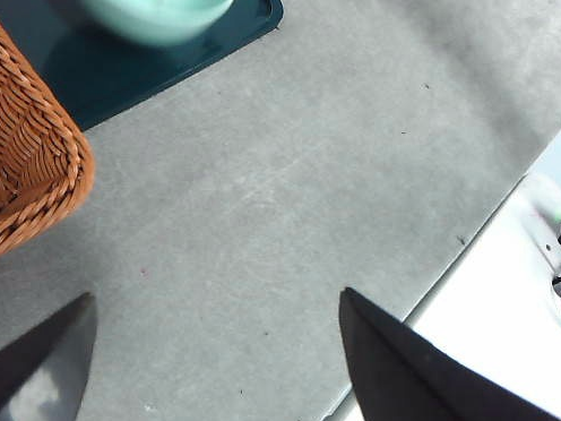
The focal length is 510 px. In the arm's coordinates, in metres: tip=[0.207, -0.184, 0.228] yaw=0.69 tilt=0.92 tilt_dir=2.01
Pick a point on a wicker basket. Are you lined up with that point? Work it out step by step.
Wicker basket: at (1, 159)
Where the gripper would land if it went straight down: (111, 408)
Gap right in the picture ≈ -0.085 m
Gap up in the picture ≈ 0.136 m
Picture right, in the arm's axes = (cos(yaw), sin(yaw)) = (cos(0.69), sin(0.69)) = (0.771, 0.637)
Picture up, in the arm's axes = (-sin(yaw), cos(yaw)) = (-0.637, 0.771)
Move = gap right × picture right + gap up × picture up = -0.085 × (0.771, 0.637) + 0.136 × (-0.637, 0.771) = (-0.152, 0.051) m
Target = tip + move = (0.207, -0.184) + (-0.152, 0.051) = (0.055, -0.133) m
Distance to move = √((-0.152)² + 0.051²) = 0.160 m
Lined up (within 0.02 m)? 0.160 ≥ 0.02, so no
